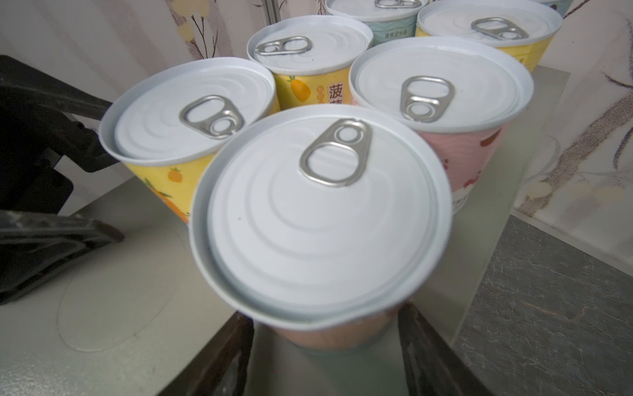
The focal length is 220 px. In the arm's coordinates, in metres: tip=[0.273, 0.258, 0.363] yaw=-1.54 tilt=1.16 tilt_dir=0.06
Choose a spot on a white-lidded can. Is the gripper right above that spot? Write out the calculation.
White-lidded can: at (319, 227)
Spot straight below the gripper: (322, 318)
Gap right in the picture ≈ 0.003 m
Gap up in the picture ≈ 0.012 m
Picture right, in the arm's axes = (cos(yaw), sin(yaw)) = (cos(-1.54), sin(-1.54)) = (0.031, -1.000)
Picture up, in the arm's axes = (-sin(yaw), cos(yaw)) = (1.000, 0.031)
Move = gap right * picture right + gap up * picture up = 0.003 * (0.031, -1.000) + 0.012 * (1.000, 0.031) = (0.012, -0.003) m
New position = tip + move = (0.273, 0.258) + (0.012, -0.003) = (0.285, 0.255) m
Length of the move = sqrt(0.012^2 + (-0.003)^2) = 0.012 m
Lined up (within 0.02 m)? 0.012 < 0.02, so yes
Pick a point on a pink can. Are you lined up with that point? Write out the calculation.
Pink can: at (456, 88)
Spot straight below the gripper: (322, 318)
Gap right in the picture ≈ 0.062 m
Gap up in the picture ≈ 0.071 m
Picture right, in the arm's axes = (cos(yaw), sin(yaw)) = (cos(-1.54), sin(-1.54)) = (0.031, -1.000)
Picture up, in the arm's axes = (-sin(yaw), cos(yaw)) = (1.000, 0.031)
Move = gap right * picture right + gap up * picture up = 0.062 * (0.031, -1.000) + 0.071 * (1.000, 0.031) = (0.073, -0.060) m
New position = tip + move = (0.273, 0.258) + (0.073, -0.060) = (0.346, 0.198) m
Length of the move = sqrt(0.073^2 + (-0.060)^2) = 0.094 m
Lined up (within 0.02 m)? 0.094 >= 0.02, so no
